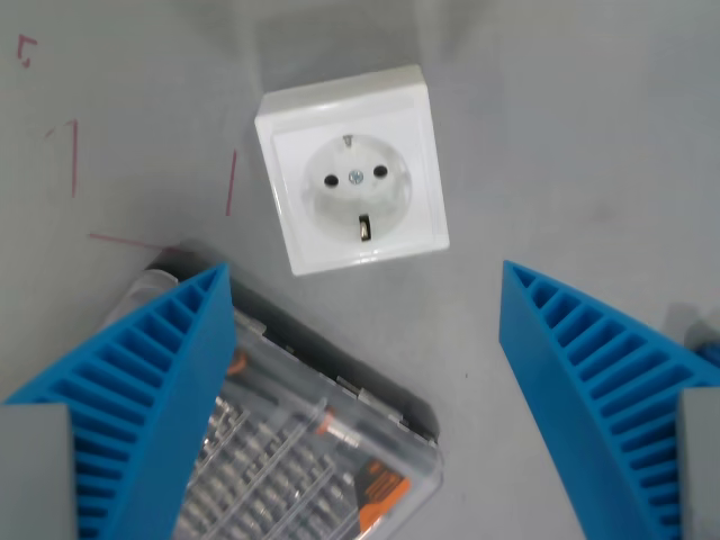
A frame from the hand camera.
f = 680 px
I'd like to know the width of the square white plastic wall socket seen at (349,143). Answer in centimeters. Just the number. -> 6.0
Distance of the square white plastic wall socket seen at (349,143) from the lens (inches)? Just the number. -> 9.6
